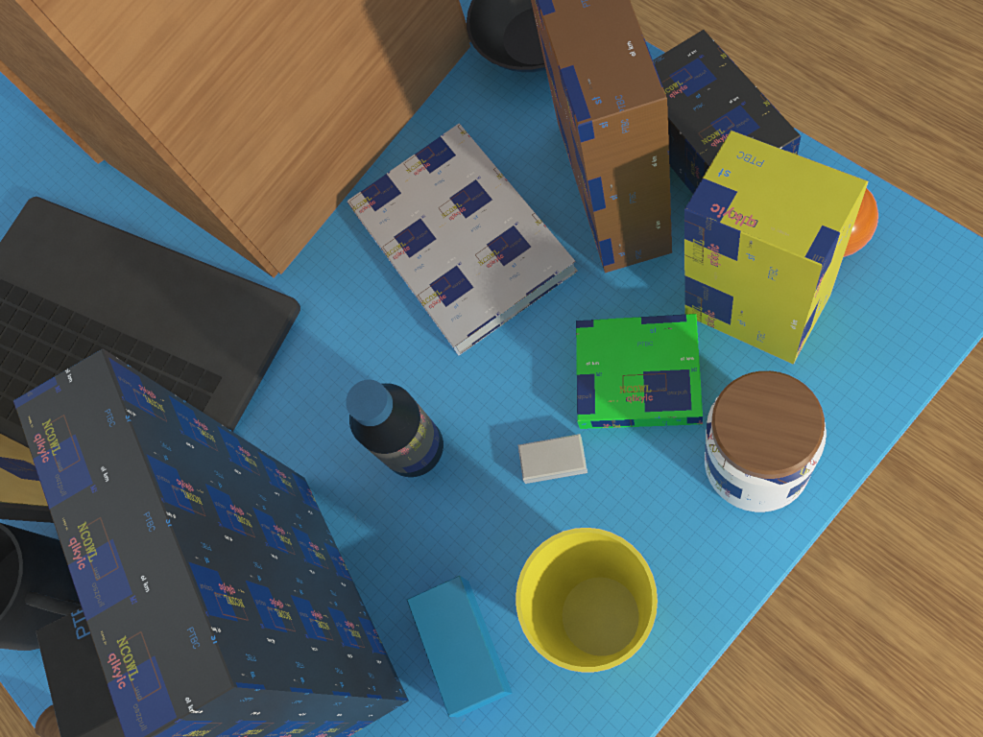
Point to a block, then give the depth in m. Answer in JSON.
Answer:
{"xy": [552, 459], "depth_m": 0.714}

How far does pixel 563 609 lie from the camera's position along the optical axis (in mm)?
684

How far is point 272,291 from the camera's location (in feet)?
2.687

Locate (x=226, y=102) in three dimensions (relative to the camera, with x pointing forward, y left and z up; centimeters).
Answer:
(67.5, 19.2, 19.2)

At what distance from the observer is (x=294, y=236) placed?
0.823 metres

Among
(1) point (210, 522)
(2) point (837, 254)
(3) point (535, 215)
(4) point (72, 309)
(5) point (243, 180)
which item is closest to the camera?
(1) point (210, 522)

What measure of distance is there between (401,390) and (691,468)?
22.6cm

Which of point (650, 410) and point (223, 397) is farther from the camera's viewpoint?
point (223, 397)

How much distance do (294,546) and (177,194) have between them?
32.9 cm

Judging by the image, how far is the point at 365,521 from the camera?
0.741 m

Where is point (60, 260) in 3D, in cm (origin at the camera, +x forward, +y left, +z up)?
(87.6, 40.3, 10.1)

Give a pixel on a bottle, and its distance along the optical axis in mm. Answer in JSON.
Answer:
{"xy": [394, 427], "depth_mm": 661}

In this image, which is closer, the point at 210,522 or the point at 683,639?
the point at 210,522

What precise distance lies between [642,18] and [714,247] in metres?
1.236

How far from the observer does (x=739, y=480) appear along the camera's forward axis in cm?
61.3

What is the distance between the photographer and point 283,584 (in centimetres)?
56.4

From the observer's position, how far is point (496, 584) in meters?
0.704

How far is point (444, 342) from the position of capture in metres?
0.783

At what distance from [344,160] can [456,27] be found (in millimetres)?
163
